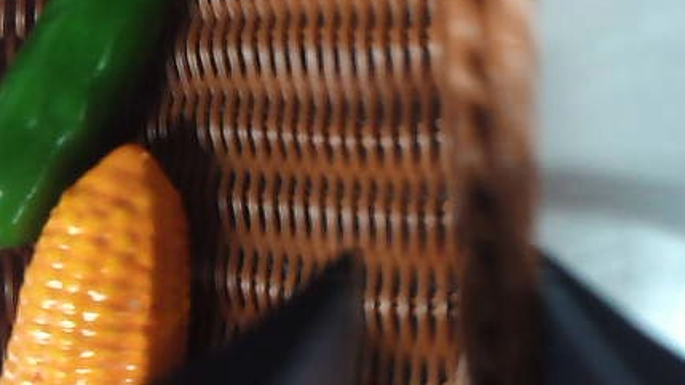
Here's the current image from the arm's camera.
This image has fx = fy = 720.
<question>how far do I still have to push forward to be even with the glossy orange-yellow ribbed corn cob
Roughly is fine. Reply in plain English.</question>
<answer>The fingertips would draw level with the glossy orange-yellow ribbed corn cob after a forward move of 2 inches.</answer>
<question>What lateral offset do the fingertips have to make up to be aligned with the basket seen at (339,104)? Roughly is fine. Reply in plain English.</question>
<answer>Relative to the jaws, the side-to-side position of the basket is 1 inch to the left.</answer>
<question>Give the lateral move that would center the gripper on the glossy orange-yellow ribbed corn cob. Roughly is fine. Reply in plain English.</question>
<answer>The arm's lateral step to align the jaws with the glossy orange-yellow ribbed corn cob is 3 inches to the left.</answer>
<question>Looking at this wrist-camera photo, should the end effector go up or down to be pointed right at the glossy orange-yellow ribbed corn cob? Reply in plain English.</question>
<answer>To line up on the glossy orange-yellow ribbed corn cob, the camera view shows the gripper should go down.</answer>
<question>How far does the TCP still need to travel forward to reach the level of the basket? Roughly is fine. Reply in plain English.</question>
<answer>Along the gripper's pointing direction, the basket lies ahead of the fingertips by 3 inches.</answer>
